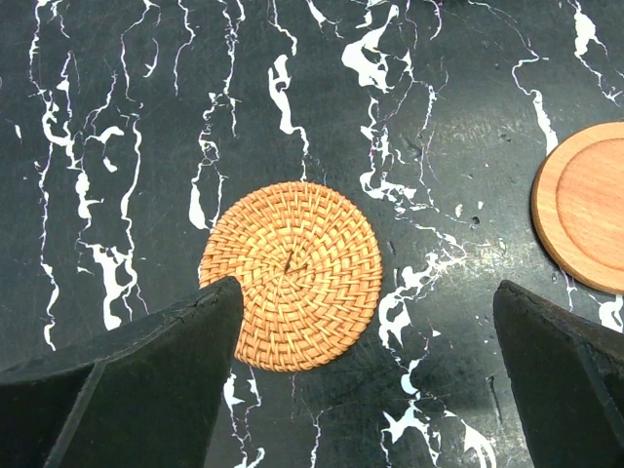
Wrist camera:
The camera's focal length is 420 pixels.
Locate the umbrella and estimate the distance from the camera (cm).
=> umbrella not visible
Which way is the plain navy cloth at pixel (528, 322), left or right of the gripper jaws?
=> plain navy cloth not visible
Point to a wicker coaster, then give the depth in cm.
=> (292, 276), 21.7 cm
